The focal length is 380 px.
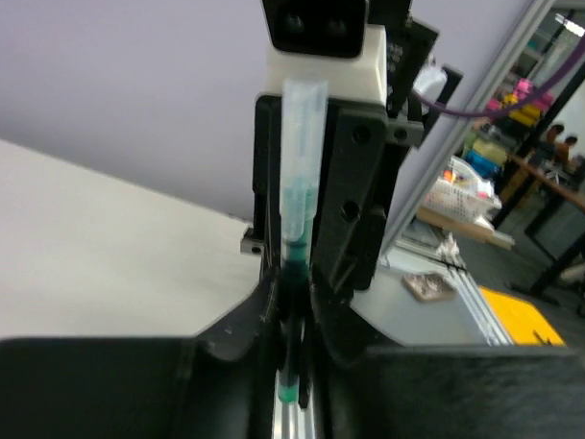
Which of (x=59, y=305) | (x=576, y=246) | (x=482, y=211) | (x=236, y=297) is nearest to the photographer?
(x=59, y=305)

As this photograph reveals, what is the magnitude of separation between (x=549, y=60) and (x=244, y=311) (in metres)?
6.483

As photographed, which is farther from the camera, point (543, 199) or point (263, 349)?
point (543, 199)

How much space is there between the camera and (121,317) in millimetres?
495

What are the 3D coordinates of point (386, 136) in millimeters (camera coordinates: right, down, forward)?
(43, -38, 174)

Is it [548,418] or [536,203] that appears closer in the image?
[548,418]

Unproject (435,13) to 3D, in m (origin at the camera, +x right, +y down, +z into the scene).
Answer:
(0.255, -0.367, 0.670)

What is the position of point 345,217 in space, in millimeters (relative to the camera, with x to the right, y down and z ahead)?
(23, -1, 166)

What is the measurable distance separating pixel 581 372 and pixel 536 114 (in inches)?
213.66

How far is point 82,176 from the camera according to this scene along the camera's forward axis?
0.712 metres

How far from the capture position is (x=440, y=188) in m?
1.036

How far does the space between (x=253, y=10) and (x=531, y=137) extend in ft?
15.189

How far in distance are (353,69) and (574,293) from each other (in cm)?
450.9

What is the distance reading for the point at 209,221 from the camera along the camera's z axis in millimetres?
759

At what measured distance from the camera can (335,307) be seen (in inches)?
3.89

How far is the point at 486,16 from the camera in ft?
2.213

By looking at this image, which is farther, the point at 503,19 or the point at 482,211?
the point at 482,211

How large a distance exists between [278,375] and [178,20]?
2.283ft

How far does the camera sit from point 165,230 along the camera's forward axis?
681 mm

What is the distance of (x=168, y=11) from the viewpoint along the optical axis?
0.662 meters

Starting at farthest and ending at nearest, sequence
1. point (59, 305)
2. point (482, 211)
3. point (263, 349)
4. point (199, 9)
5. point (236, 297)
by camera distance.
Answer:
point (482, 211) → point (199, 9) → point (236, 297) → point (59, 305) → point (263, 349)

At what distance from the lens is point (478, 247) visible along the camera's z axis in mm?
3670

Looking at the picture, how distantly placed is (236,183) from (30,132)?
42.7 centimetres
